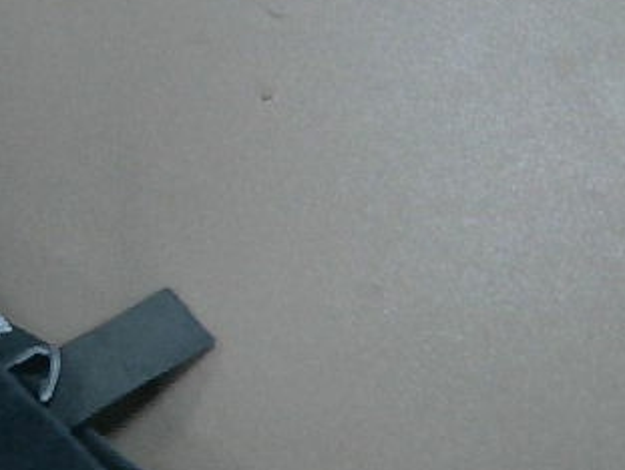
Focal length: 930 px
Q: please estimate depth for pixel <334, 229>
[inches] A rough figure will do. Reply in plain English.
A: Measured from the camera, pixel <334, 229> is 8 inches away.
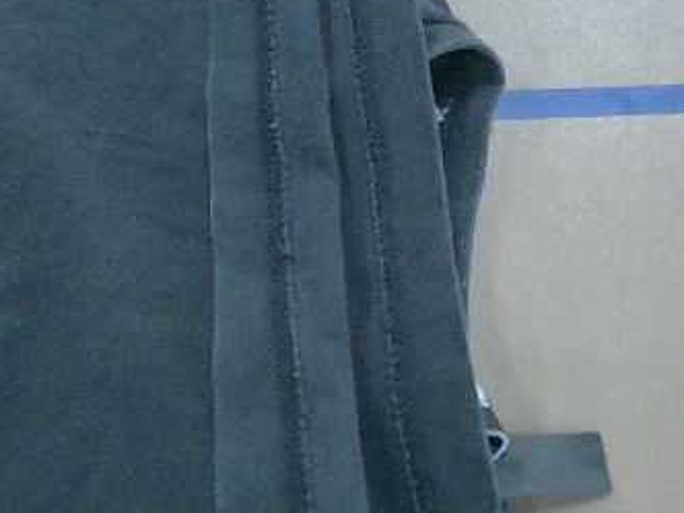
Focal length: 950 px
Q: please estimate depth for pixel <621, 19>
[inches] A rough figure will do. Reply in plain English.
A: Measured from the camera, pixel <621, 19> is 12 inches away.
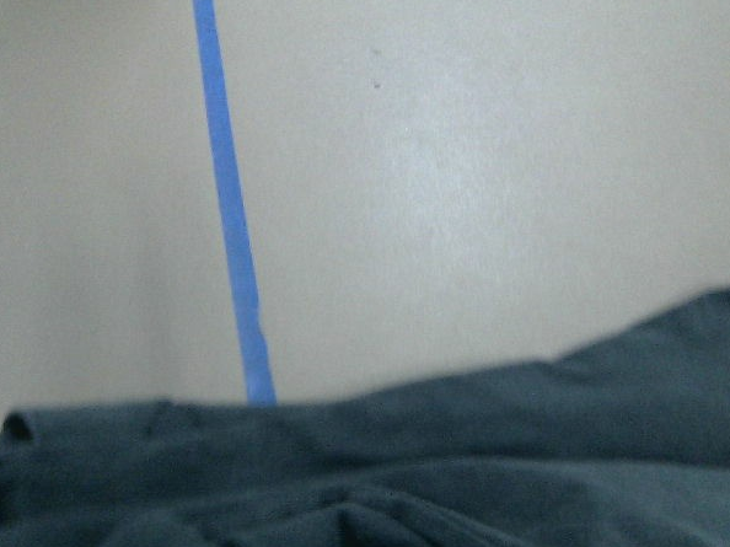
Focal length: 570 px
Q: please estimate depth for pixel <435, 400>
[inches] A rough figure will do. Reply in plain English.
A: Measured from the camera, pixel <435, 400> is 8 inches away.
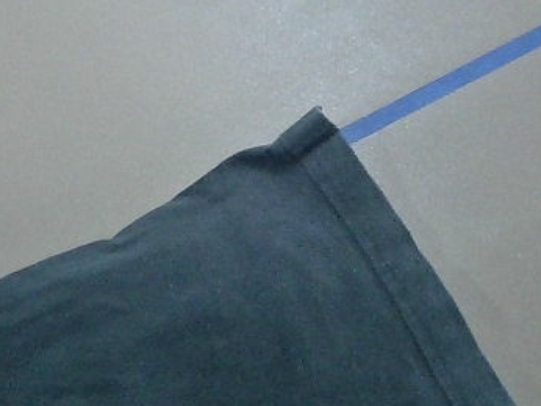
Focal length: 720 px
Q: please estimate depth for pixel <78, 110>
[inches] A rough figure will do. Reply in plain English.
A: Measured from the camera, pixel <78, 110> is 15 inches away.
